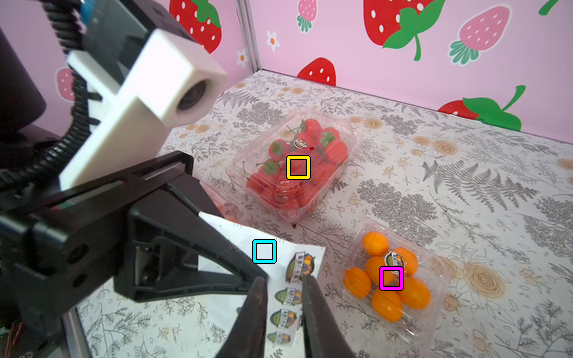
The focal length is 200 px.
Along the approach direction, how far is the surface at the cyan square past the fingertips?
Approximately 1.9 centimetres.
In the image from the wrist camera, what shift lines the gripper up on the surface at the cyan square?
Approximately 1.1 centimetres left and 0.4 centimetres up.
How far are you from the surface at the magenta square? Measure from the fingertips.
That's about 20.4 centimetres.
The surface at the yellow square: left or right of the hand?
Easy: right.
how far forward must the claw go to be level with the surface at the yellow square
Estimated 23.9 centimetres.
